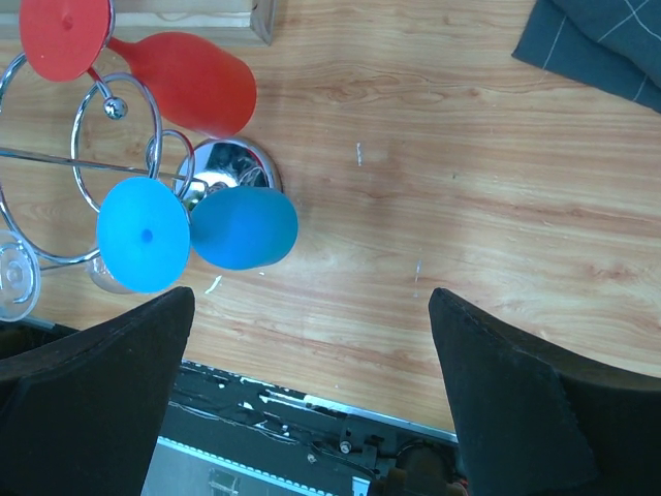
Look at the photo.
How far ahead of the fingertips is the dark cloth at <602, 43>, measured along the gripper's pointing direction? (in cm)
29.4 centimetres
How far must the arm move sideways so the gripper is aligned with the dark cloth at <602, 43>? (in cm)
right: 25.8 centimetres
